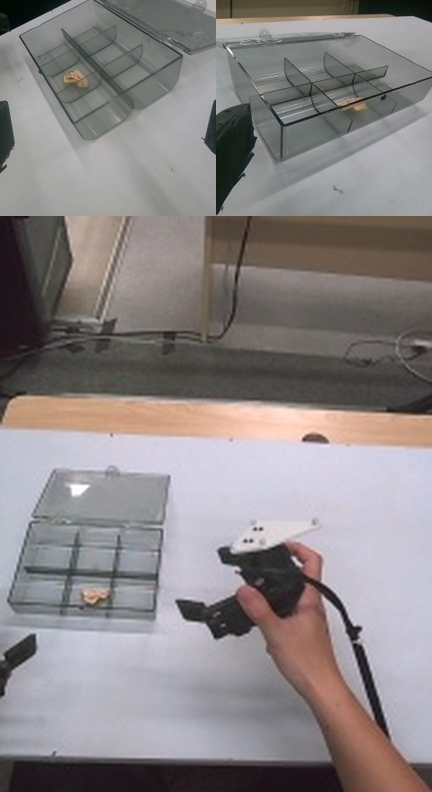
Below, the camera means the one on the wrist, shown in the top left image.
the spot at (52, 160) distance from viewpoint: 0.20 m.
the box located at (102, 67) camera range: 0.23 m.
nearer of the spot at (100, 149) and the spot at (17, 88): The spot at (100, 149).
